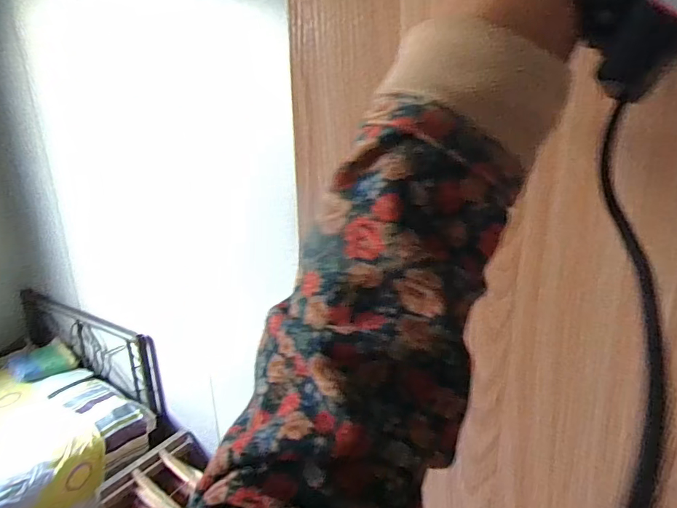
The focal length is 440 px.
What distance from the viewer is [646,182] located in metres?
0.24

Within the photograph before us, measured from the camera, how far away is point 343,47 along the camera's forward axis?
0.31 meters

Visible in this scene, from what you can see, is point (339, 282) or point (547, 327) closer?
point (339, 282)

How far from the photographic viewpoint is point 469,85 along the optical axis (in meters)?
0.17

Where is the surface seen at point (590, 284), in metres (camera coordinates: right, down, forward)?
(0.151, 0.018, 0.267)

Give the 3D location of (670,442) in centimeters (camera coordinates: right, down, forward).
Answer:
(19.9, 11.3, 26.6)

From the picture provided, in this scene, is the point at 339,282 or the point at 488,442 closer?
the point at 339,282

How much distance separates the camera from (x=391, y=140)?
0.17 m

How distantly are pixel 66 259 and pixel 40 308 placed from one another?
0.26m

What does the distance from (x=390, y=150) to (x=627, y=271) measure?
0.569 feet

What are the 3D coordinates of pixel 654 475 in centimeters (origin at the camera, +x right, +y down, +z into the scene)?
(19.7, 13.8, 27.6)

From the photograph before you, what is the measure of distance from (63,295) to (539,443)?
1.92 meters

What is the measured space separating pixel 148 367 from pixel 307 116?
1494 mm

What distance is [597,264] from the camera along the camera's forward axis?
0.26m

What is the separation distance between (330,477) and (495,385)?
20.4 centimetres

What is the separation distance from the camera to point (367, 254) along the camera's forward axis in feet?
0.56

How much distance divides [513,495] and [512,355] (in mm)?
121

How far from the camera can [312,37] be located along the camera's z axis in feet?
1.06

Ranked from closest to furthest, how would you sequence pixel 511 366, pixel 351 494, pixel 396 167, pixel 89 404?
1. pixel 351 494
2. pixel 396 167
3. pixel 511 366
4. pixel 89 404

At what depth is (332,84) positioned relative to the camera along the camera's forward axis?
32.5 centimetres

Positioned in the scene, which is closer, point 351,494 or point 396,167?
point 351,494

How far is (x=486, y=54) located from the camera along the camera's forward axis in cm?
16.7

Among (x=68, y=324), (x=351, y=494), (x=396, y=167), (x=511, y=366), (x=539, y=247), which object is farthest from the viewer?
(x=68, y=324)
